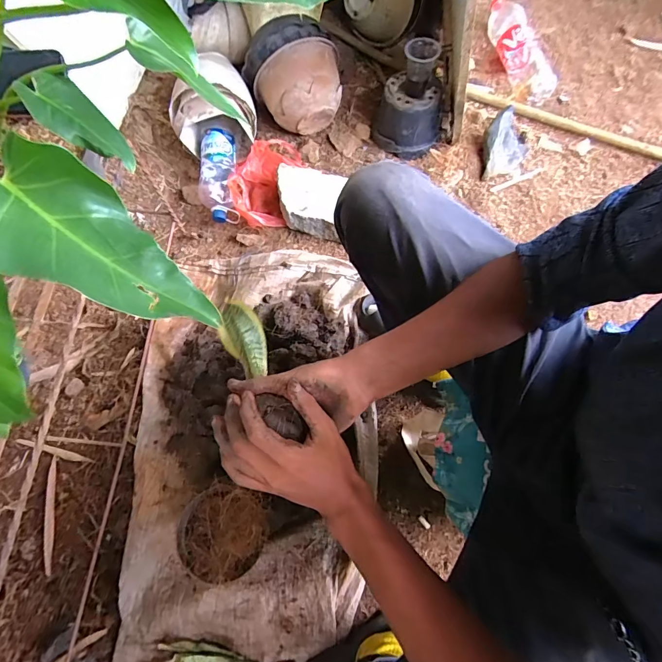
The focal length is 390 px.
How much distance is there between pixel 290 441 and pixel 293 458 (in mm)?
16

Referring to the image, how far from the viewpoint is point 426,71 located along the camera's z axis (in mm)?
826

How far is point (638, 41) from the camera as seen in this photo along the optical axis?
3.437 ft

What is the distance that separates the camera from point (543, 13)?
1.103 m

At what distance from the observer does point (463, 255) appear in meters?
0.426

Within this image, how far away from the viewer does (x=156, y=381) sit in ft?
2.713

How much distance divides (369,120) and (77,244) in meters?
0.940

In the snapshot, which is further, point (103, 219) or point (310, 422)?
point (310, 422)

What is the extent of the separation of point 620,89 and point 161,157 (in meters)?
1.215

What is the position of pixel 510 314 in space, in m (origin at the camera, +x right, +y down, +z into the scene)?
(0.178, -0.016, 0.384)

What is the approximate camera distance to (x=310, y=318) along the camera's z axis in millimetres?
863

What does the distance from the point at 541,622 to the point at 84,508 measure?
2.675 ft

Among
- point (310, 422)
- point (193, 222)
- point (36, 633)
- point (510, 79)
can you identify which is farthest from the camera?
point (510, 79)

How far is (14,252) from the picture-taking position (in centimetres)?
26.1

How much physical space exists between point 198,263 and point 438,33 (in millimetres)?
970

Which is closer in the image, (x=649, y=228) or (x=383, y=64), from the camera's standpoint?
(x=649, y=228)

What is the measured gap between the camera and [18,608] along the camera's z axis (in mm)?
725

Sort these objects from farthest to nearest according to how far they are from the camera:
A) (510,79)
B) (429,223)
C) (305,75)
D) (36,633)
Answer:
(510,79) > (305,75) > (36,633) > (429,223)

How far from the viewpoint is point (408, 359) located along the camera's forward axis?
38.2 cm

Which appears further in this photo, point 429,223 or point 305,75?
point 305,75

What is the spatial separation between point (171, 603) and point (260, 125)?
109.9 centimetres

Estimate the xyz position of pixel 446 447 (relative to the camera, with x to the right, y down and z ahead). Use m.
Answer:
(0.195, 0.195, 0.650)

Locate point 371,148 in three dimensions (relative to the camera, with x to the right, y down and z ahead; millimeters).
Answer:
(103, -467, 994)
